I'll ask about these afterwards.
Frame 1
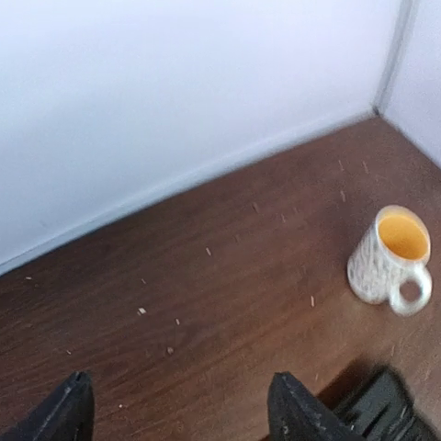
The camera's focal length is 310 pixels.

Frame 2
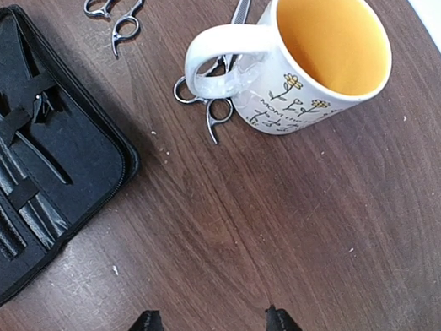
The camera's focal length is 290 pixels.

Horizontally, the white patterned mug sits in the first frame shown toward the right.
